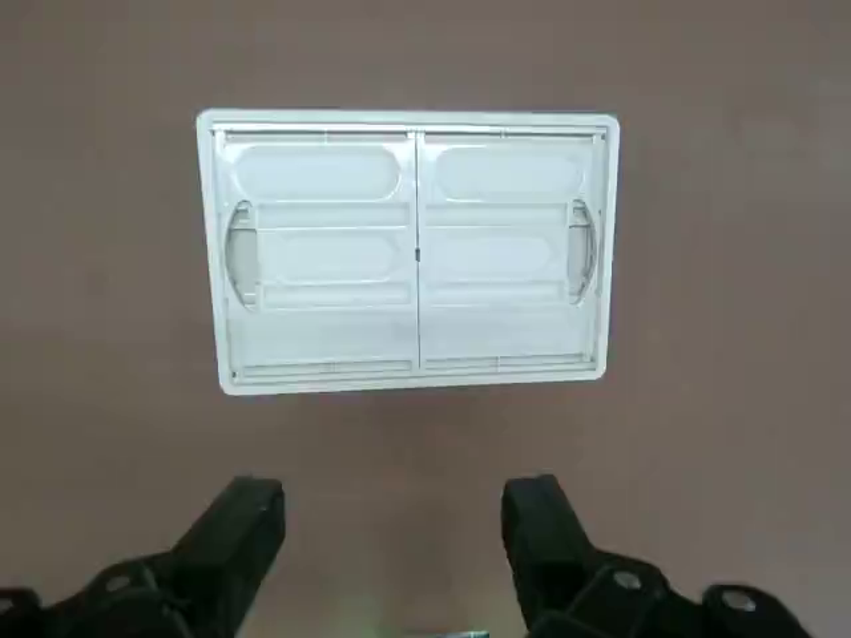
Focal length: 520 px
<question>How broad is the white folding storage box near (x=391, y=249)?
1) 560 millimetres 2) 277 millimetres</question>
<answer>2</answer>
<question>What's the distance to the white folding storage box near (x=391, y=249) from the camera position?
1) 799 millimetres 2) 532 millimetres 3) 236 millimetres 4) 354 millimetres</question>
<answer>2</answer>
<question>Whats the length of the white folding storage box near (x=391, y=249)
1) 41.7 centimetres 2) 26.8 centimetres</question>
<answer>1</answer>
